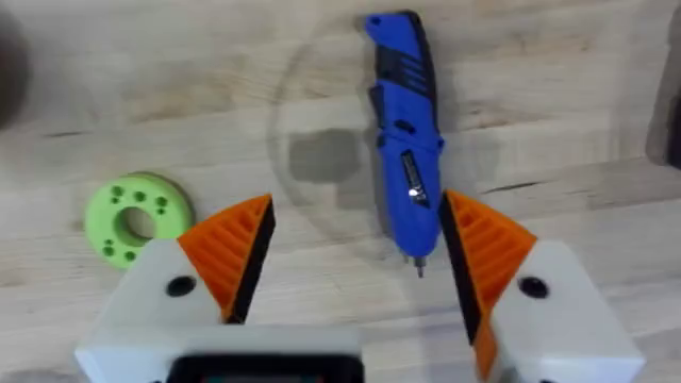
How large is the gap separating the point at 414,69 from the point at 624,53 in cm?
19.2

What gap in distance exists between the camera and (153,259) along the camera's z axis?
0.541ft

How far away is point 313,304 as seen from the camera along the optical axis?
38.4 cm

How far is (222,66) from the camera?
0.333 meters

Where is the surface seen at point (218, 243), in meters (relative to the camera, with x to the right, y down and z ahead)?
(-0.057, 0.026, 0.174)

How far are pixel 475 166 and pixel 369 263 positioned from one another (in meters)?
0.134

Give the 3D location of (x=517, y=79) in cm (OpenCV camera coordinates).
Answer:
(15.0, -9.3, 33.9)

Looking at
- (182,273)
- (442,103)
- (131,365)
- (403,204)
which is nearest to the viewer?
(131,365)

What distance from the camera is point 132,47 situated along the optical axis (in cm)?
32.9

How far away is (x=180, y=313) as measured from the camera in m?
0.137

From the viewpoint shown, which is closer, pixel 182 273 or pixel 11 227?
pixel 182 273

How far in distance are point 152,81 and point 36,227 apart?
0.179m

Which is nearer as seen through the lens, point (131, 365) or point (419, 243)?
point (131, 365)

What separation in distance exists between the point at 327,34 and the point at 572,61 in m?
0.213

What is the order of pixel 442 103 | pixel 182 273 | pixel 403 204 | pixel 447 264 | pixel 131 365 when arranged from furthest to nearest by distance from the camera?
pixel 447 264, pixel 442 103, pixel 403 204, pixel 182 273, pixel 131 365

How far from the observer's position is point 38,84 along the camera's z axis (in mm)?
334

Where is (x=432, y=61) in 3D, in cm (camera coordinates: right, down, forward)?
(7.0, -10.0, 31.2)

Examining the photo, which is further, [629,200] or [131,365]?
[629,200]

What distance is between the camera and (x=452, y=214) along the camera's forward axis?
0.599ft

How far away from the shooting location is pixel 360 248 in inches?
14.61

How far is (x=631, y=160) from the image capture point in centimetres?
35.5

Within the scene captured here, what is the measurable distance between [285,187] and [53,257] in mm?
233

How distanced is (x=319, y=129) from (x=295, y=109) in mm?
28
